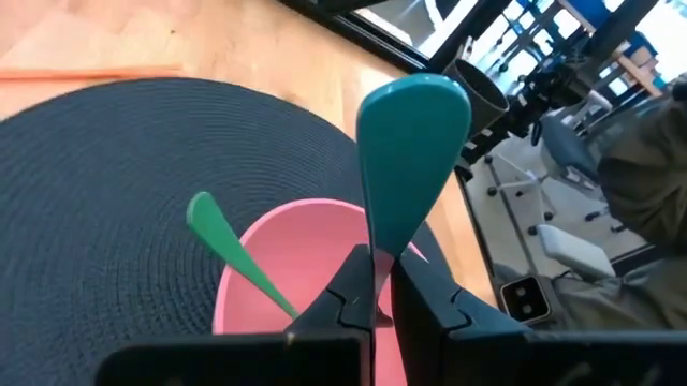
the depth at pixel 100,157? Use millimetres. Around 233 mm.
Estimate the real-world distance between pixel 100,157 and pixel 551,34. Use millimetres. 4983 mm
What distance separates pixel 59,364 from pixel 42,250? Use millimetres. Around 62 mm.
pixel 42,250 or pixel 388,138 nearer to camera I'd say pixel 388,138.
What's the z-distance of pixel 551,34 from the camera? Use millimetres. Maybe 4057 mm.
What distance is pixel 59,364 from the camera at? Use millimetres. I'd say 166 mm.
